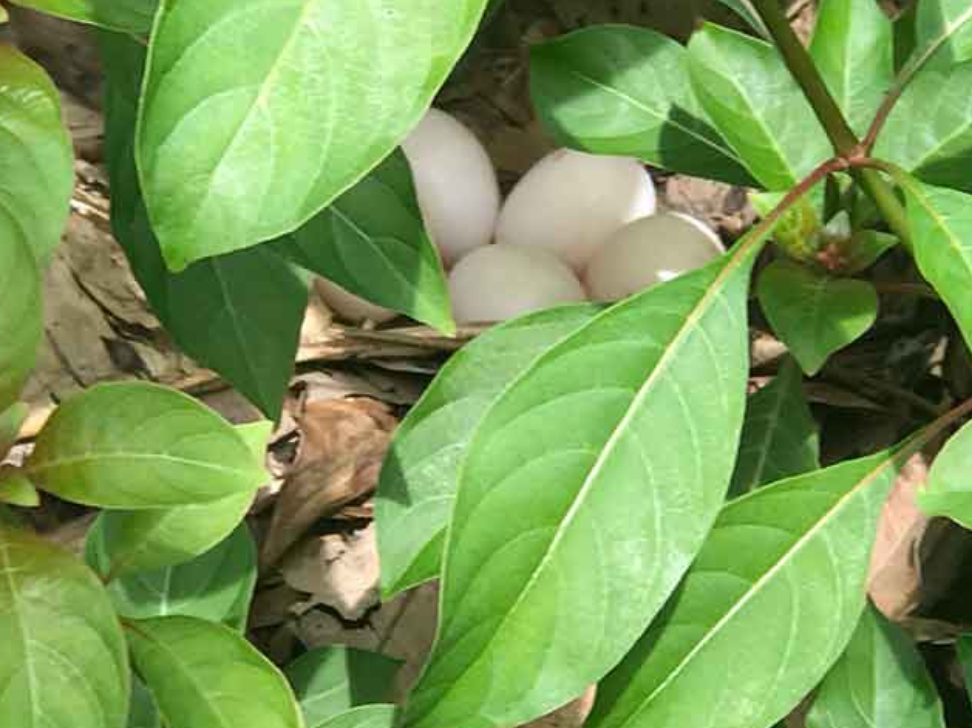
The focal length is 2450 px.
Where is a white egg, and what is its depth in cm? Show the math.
Location: (453, 184)
Endpoints: (433, 108), (469, 252)
Apparent span = √((469 - 433)² + (252 - 108)²) = 148 px
Actual span ≈ 5.3 cm
Distance from the camera = focal length × actual span / apparent span = 2450 × 5.3 / 148 = 87.7 cm
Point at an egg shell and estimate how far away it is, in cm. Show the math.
Location: (575, 204)
Endpoints: (495, 229), (652, 181)
Apparent span = √((652 - 495)² + (229 - 181)²) = 164 px
Actual span ≈ 5.9 cm
Distance from the camera = focal length × actual span / apparent span = 2450 × 5.9 / 164 = 88.1 cm
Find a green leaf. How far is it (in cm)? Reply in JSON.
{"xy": [312, 10], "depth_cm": 54.0}
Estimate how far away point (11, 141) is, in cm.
61.2
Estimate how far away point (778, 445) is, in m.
0.730
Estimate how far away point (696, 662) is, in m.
0.624
